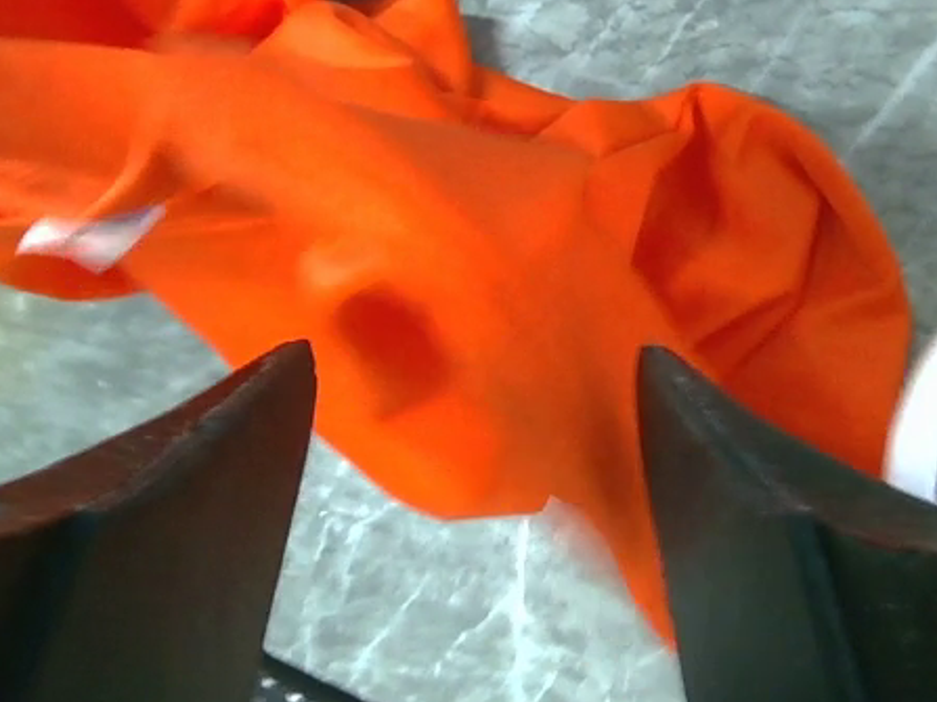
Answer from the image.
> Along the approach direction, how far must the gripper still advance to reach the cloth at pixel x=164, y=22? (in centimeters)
around 14.3 centimeters
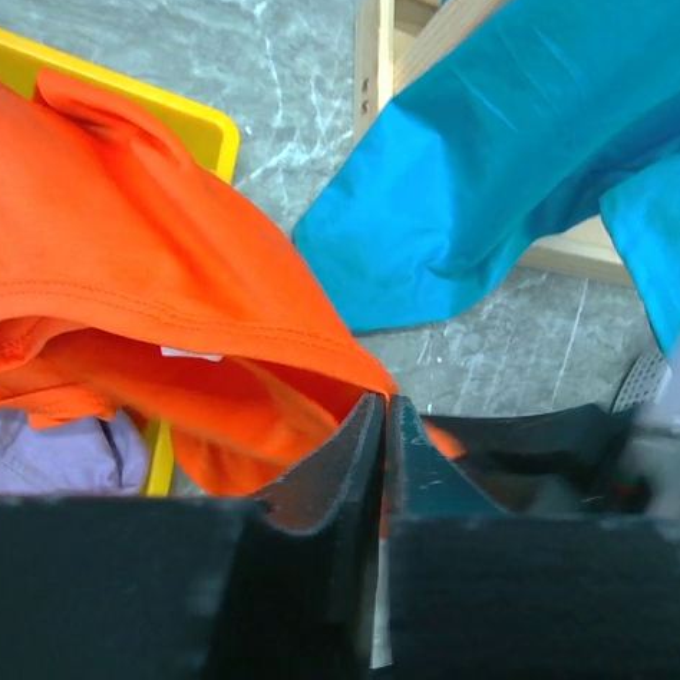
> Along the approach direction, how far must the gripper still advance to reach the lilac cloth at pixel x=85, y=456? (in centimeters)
around 6.8 centimeters
